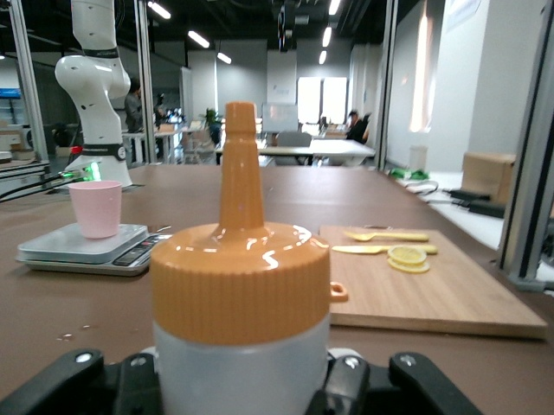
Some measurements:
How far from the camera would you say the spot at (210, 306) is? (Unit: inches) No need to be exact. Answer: 3 in
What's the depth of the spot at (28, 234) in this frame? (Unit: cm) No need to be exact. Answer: 66 cm
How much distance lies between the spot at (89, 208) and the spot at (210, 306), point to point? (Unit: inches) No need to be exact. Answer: 20 in
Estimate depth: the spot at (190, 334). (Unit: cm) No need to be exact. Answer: 8 cm
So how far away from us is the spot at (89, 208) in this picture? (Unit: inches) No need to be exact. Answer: 20 in
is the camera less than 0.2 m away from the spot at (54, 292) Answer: No
